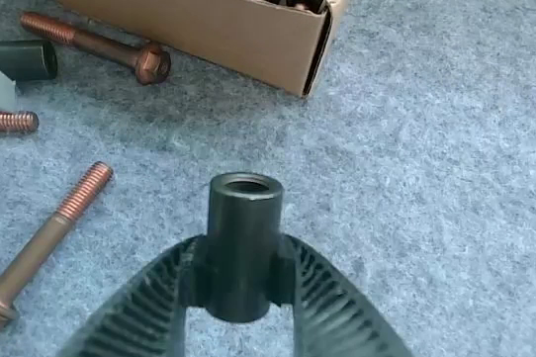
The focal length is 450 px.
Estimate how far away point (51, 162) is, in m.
0.205
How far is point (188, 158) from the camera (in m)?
0.212
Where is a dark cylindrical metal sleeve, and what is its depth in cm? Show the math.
Location: (246, 201)
Edge pixels: (242, 322), (245, 173)
Apparent size = sqrt((245 - 242)^2 + (322 - 173)^2) = 149 px
True size: about 3.8 cm
Distance = focal length * true size / apparent size = 450 * 3.8 / 149 = 11.5 cm
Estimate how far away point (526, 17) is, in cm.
25.8
